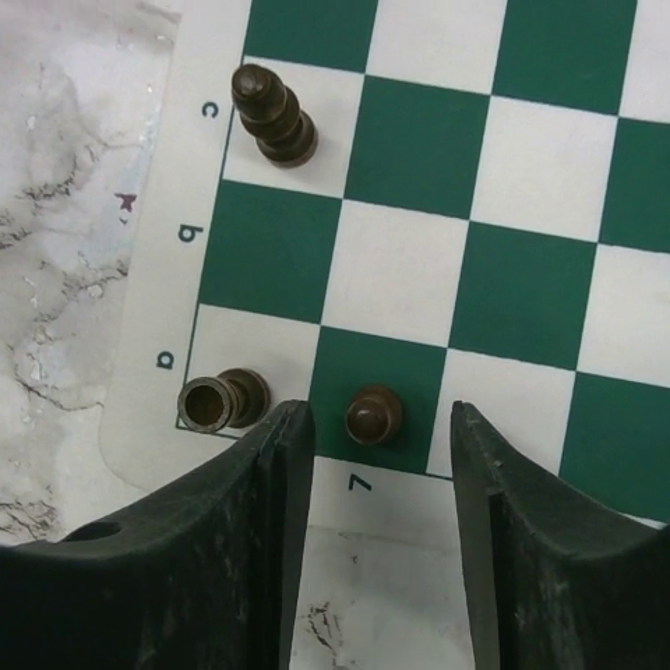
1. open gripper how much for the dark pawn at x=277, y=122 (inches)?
About 0.6 in.
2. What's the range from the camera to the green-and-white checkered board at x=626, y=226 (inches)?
I'd estimate 6.8 in.
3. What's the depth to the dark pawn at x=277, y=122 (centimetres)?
15.0 cm.
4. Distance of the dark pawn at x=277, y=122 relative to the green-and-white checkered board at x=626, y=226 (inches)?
Straight line: 3.9 in.
